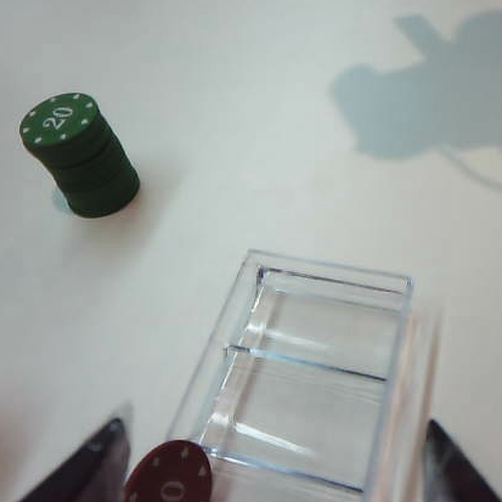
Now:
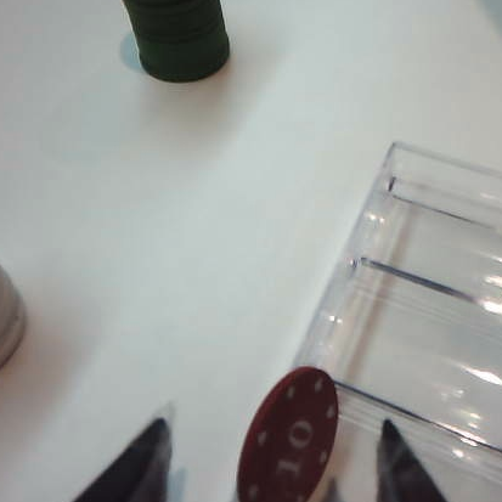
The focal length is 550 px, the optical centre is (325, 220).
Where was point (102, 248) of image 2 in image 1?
[39, 365]
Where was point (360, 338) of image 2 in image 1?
[236, 408]
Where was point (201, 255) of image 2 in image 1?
[115, 359]
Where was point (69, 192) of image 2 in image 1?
[13, 323]
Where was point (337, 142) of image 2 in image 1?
[222, 248]
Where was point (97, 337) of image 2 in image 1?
[36, 437]
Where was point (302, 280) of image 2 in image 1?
[192, 367]
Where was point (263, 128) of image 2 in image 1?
[164, 245]
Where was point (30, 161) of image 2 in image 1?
out of view
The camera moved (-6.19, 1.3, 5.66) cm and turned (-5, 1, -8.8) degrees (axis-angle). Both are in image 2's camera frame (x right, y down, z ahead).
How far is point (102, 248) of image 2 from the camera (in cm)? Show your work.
Same point in image 1: (39, 365)
Lens distortion: small
Without the rotation = (39, 365) rotated by (5, -1, 8.8) degrees = (16, 270)
Parallax in x = 16 - 102 = -86 px
Pixels from centre = 16 - 325 = -309 px
Depth = (focal length * move right - pixels from centre * move ahead) / parallax = (550 * (-6.19) - (-309) * 5.66) / (-86) = (-3404.5 - (-1748.94)) / (-86) = -1655.56 / (-86) = 19.3 cm
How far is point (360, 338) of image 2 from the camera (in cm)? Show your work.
Same point in image 1: (236, 408)
Lens distortion: small
Without the rotation = (236, 408) rotated by (5, -1, 8.8) degrees = (205, 340)
Parallax in x = 205 - 360 = -155 px
Pixels from centre = 205 - 325 = -120 px
Depth = (focal length * move right - pixels from centre * move ahead) / parallax = (550 * (-6.19) - (-120) * 5.66) / (-155) = (-3404.5 - (-679.2)) / (-155) = -2725.3 / (-155) = 17.6 cm
